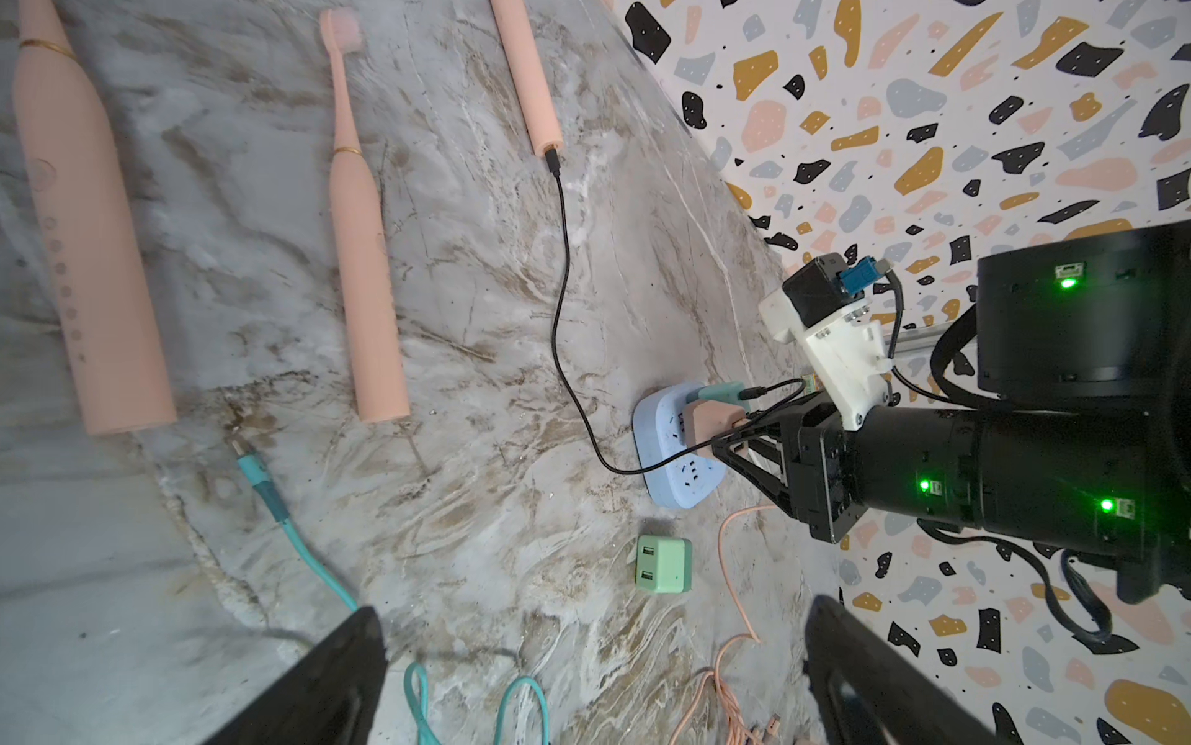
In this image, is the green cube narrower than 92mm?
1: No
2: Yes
2
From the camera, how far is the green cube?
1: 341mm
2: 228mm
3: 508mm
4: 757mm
1
